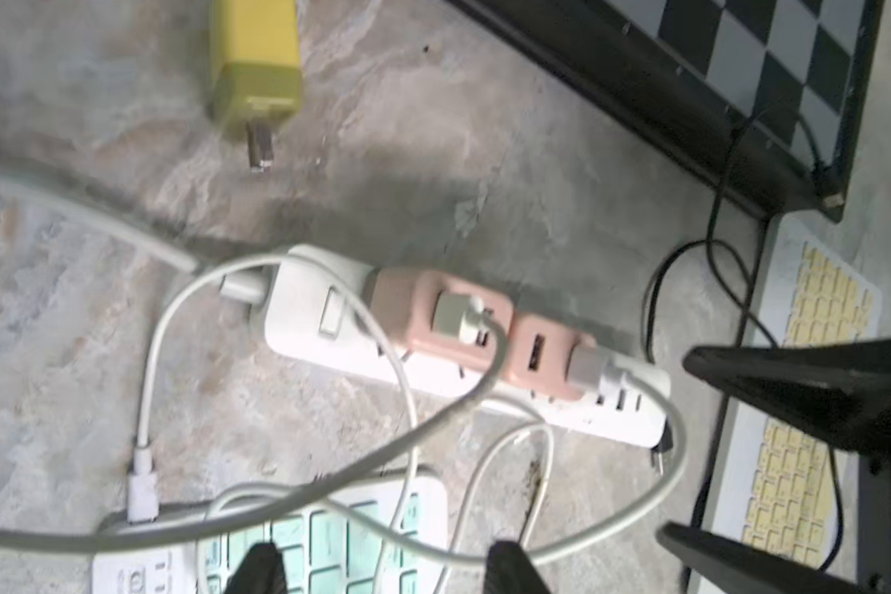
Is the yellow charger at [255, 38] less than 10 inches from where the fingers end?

Yes

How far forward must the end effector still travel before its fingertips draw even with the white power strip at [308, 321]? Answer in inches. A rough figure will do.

Approx. 5 inches

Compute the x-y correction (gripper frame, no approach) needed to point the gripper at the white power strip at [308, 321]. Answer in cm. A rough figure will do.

3 centimetres to the left, 3 centimetres down

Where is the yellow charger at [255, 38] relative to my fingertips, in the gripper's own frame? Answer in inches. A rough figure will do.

2 inches to the left, 3 inches up, 5 inches forward

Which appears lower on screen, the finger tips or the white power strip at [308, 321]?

The finger tips

